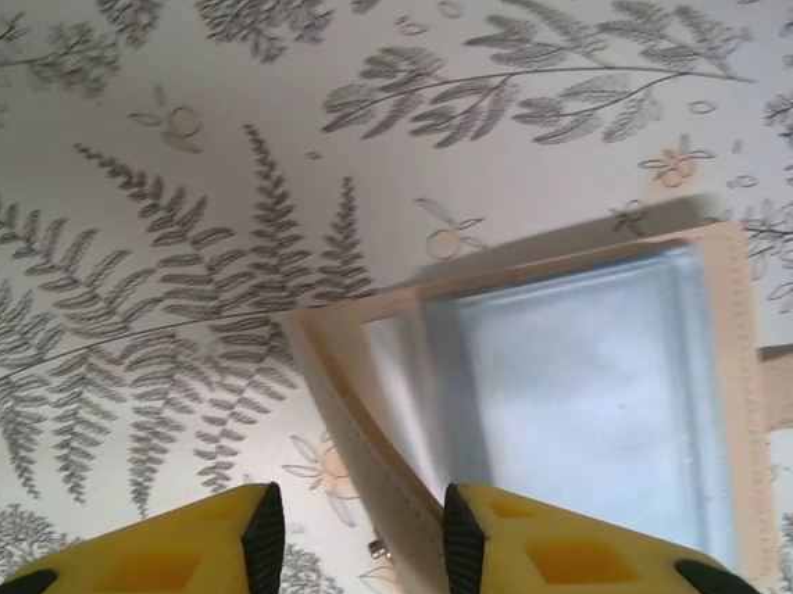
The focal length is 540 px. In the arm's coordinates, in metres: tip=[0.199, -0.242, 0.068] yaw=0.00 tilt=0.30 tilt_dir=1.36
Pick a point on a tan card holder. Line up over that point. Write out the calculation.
Tan card holder: at (328, 340)
Where the gripper would land: (349, 412)
Gap right in the picture ≈ -0.005 m
Gap up in the picture ≈ 0.018 m
Picture right, in the arm's axes = (cos(yaw), sin(yaw)) = (cos(0.00), sin(0.00)) = (1.000, 0.000)
Picture up, in the arm's axes = (-sin(yaw), cos(yaw)) = (0.000, 1.000)
Move = gap right · picture right + gap up · picture up = -0.005 · (1.000, 0.000) + 0.018 · (0.000, 1.000) = (-0.005, 0.018) m
Target = tip + move = (0.199, -0.242) + (-0.005, 0.018) = (0.194, -0.224) m
Distance to move = √((-0.005)² + 0.018²) = 0.019 m
Already lined up (within 0.02 m)? 0.019 < 0.02, so yes
